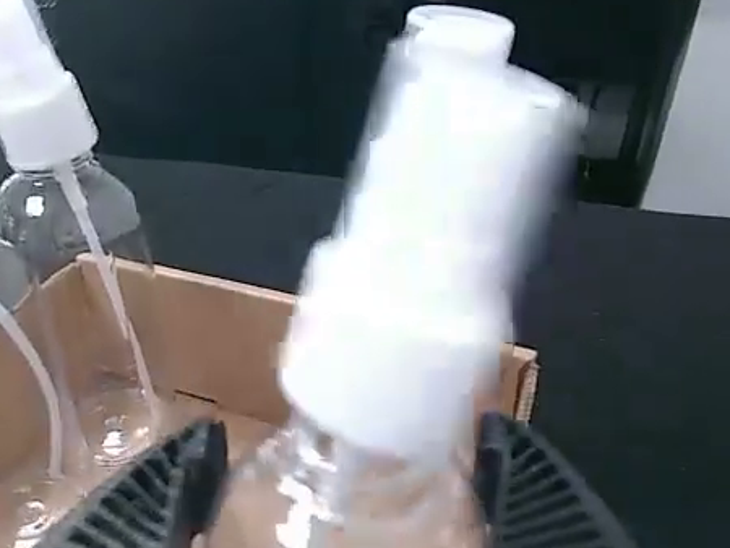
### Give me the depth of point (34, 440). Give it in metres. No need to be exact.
about 0.23 metres

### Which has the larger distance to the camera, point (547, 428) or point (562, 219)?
point (562, 219)

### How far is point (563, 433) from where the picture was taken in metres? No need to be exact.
about 0.25 metres

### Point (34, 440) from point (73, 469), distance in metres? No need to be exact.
about 0.02 metres

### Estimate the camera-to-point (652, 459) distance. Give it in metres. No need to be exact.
about 0.24 metres

